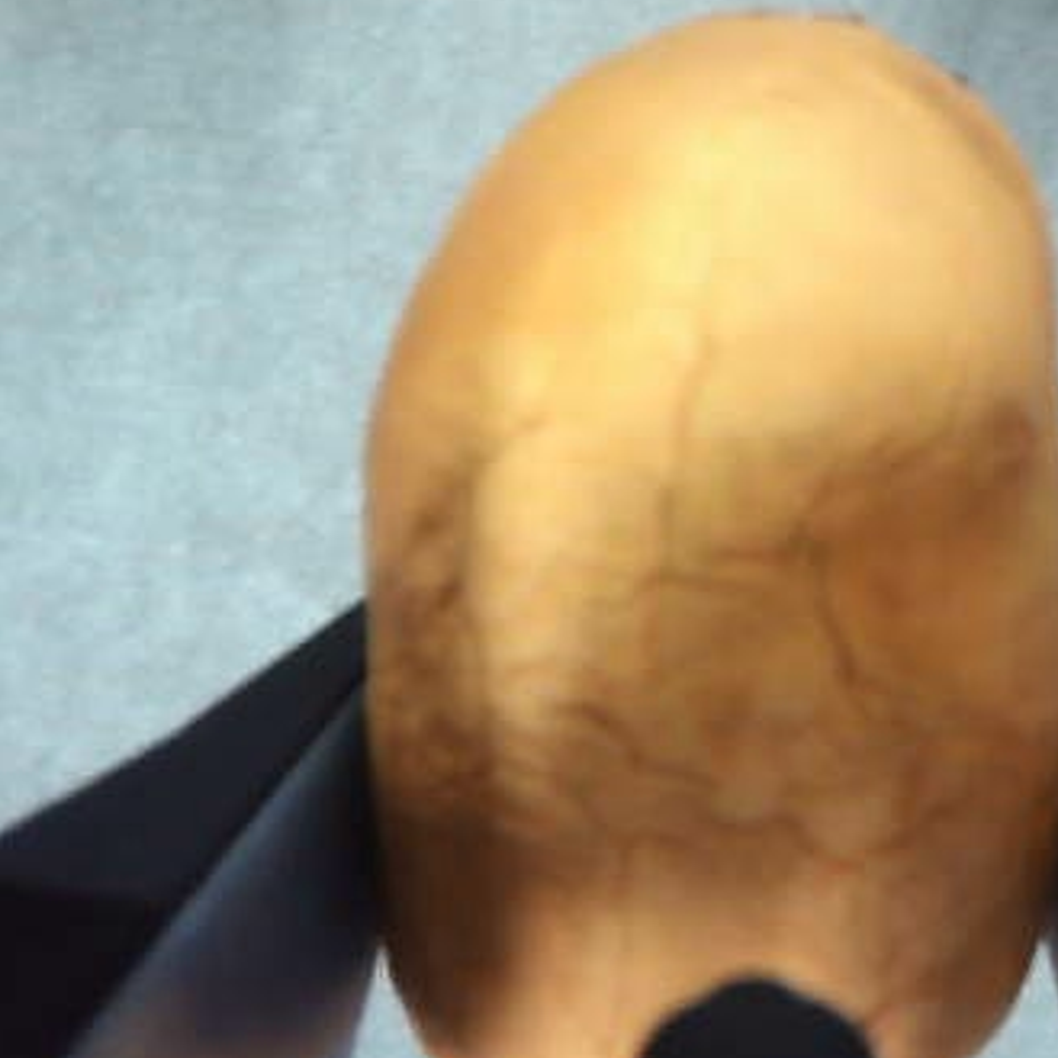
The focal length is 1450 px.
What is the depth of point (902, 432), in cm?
8.5
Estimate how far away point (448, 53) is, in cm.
29.7
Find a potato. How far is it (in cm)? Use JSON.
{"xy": [728, 670], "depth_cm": 8.3}
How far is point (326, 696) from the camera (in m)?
0.102
